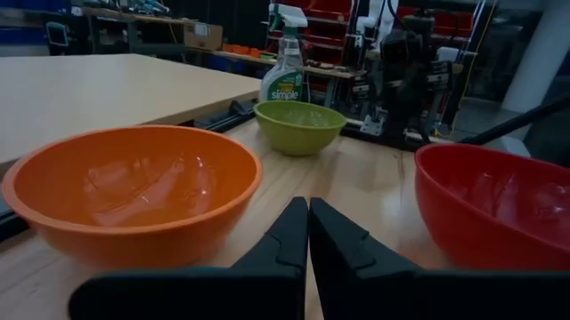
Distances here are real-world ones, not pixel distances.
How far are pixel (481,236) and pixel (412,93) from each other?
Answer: 0.349 m
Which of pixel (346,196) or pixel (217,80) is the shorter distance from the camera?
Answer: pixel (346,196)
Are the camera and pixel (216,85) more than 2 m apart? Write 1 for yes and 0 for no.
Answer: 0
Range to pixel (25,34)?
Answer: 3.402 m
